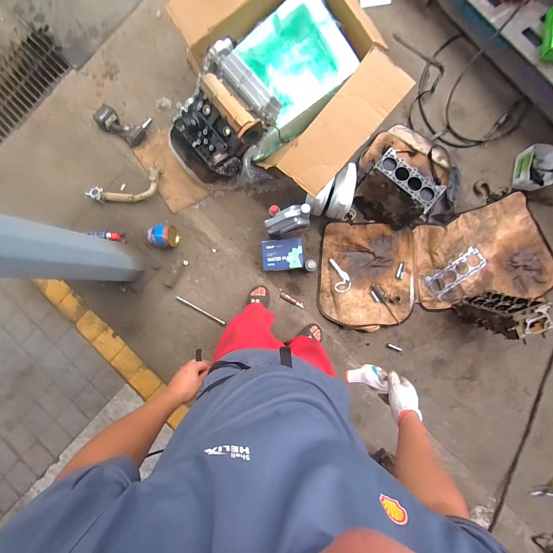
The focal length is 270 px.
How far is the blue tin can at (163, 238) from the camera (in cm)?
145.9
